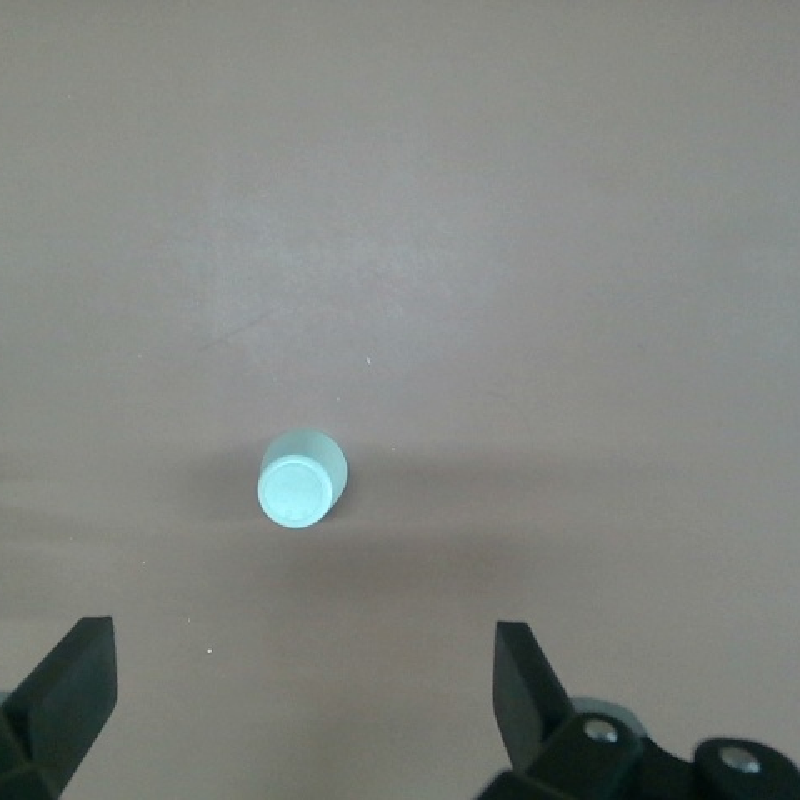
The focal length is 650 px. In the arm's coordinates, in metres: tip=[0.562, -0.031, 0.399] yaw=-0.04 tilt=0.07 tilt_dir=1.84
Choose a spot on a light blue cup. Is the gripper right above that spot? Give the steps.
Light blue cup: at (304, 465)
Going straight down, the gripper lands at: (347, 446)
Offset right in the picture ≈ -0.030 m
Offset up in the picture ≈ -0.003 m
Picture right, in the arm's axes = (cos(yaw), sin(yaw)) = (cos(-0.04), sin(-0.04)) = (0.999, -0.040)
Picture up, in the arm's axes = (-sin(yaw), cos(yaw)) = (0.040, 0.999)
Move = offset right * picture right + offset up * picture up = -0.030 * (0.999, -0.040) + (-0.003) * (0.040, 0.999) = (-0.030, -0.002) m
New position = tip + move = (0.562, -0.031) + (-0.030, -0.002) = (0.532, -0.033) m
Length of the move = sqrt((-0.030)^2 + (-0.002)^2) = 0.030 m
Lined up (within 0.02 m)? 0.030 >= 0.02, so no
